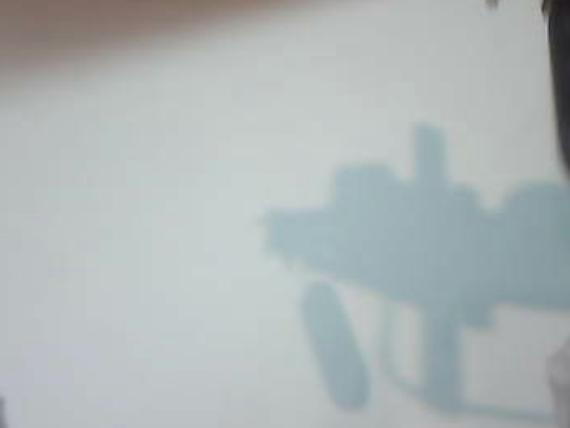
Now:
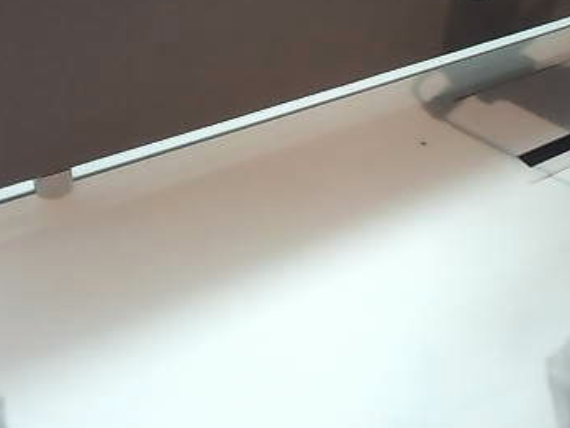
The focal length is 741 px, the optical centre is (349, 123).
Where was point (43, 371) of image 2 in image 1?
[2, 85]
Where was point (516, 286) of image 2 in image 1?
[409, 56]
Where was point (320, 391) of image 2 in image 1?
[239, 113]
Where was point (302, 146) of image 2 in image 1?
out of view
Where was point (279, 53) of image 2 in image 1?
out of view
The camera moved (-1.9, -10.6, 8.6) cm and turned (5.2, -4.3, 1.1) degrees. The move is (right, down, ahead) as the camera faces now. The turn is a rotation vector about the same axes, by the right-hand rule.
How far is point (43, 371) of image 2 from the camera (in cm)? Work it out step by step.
Same point in image 1: (2, 85)
Lens distortion: small
Without the rotation = (2, 85) rotated by (-5.2, 4.3, -1.1) degrees = (68, 158)
Parallax in y = 158 - 371 = -213 px
Pixels from centre = 158 - 123 = 35 px
Depth = (focal length * move down - pixels from centre * move ahead) / parallax = (741 * (-10.6) - 35 * 8.6) / (-213) = (-7854.6 - 301) / (-213) = -8155.6 / (-213) = 38.3 cm
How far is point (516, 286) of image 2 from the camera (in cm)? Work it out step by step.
Same point in image 1: (409, 56)
Lens distortion: small
Without the rotation = (409, 56) rotated by (-5.2, 4.3, -1.1) degrees = (464, 121)
Parallax in y = 121 - 286 = -165 px
Pixels from centre = 121 - 123 = -2 px
Depth = (focal length * move down - pixels from centre * move ahead) / parallax = (741 * (-10.6) - (-2) * 8.6) / (-165) = (-7854.6 - (-17.2)) / (-165) = -7837.4 / (-165) = 47.5 cm
